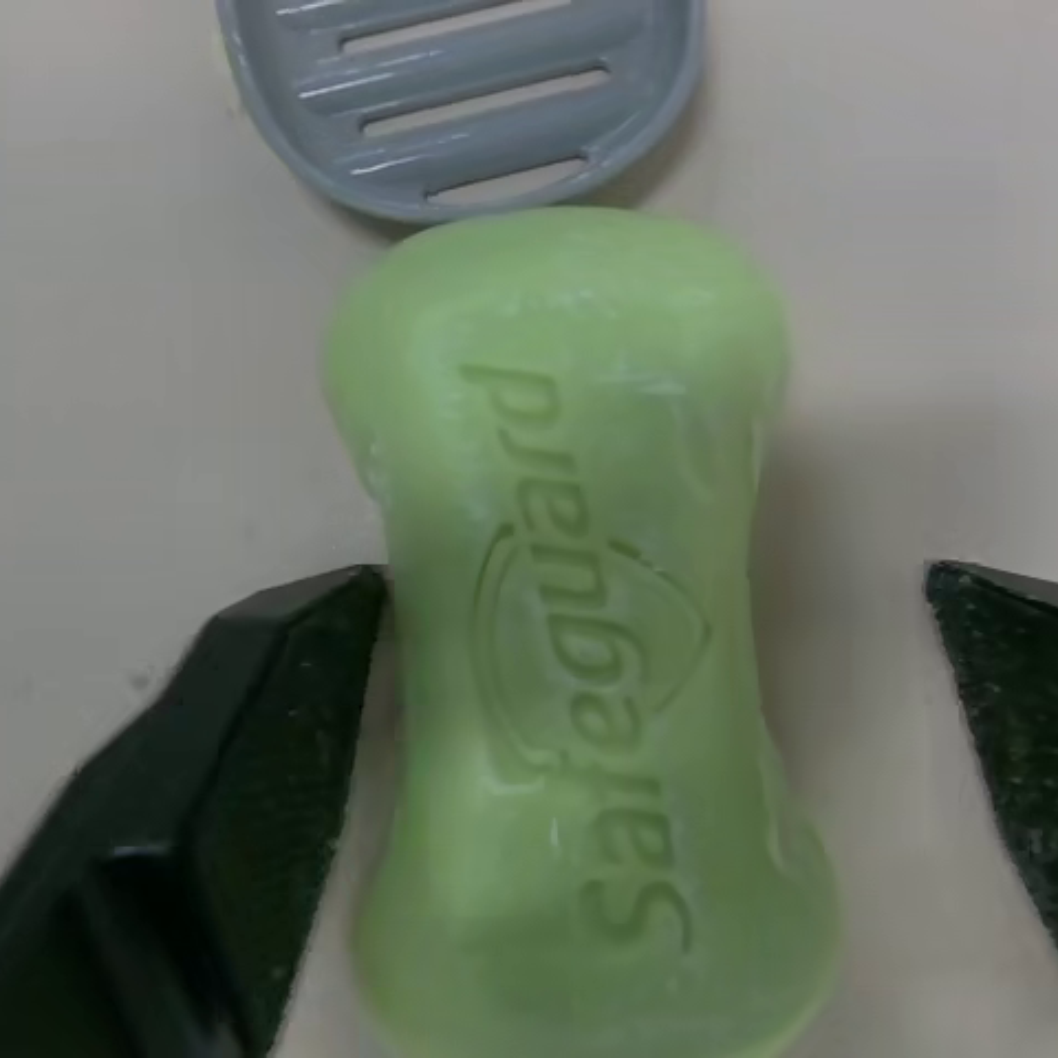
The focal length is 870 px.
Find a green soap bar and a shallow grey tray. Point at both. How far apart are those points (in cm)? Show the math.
Green soap bar: at (602, 880), depth ≈ 7.3 cm
Shallow grey tray: at (378, 98), depth ≈ 10.9 cm
Gap across the image ≈ 8.9 cm
Depth gap = 10.9 - 7.3 = 3.6 cm
Total distance = √(gap across the image² + depth gap²) = √(8.9² + 3.6²) = 9.6 cm
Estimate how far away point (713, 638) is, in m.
0.078
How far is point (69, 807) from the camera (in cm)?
5.9
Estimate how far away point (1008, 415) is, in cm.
11.0
